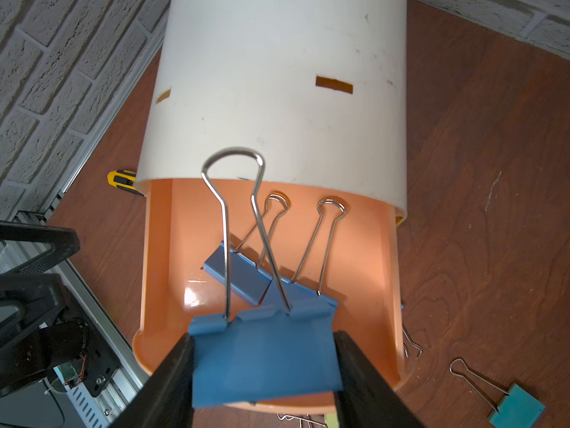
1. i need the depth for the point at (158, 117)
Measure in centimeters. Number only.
14.4
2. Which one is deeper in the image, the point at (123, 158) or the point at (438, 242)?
point at (123, 158)
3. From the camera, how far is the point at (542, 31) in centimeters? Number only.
33.5
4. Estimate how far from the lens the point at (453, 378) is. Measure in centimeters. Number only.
31.3
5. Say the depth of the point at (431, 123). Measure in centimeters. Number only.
35.3
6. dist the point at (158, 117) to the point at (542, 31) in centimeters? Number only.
48.5
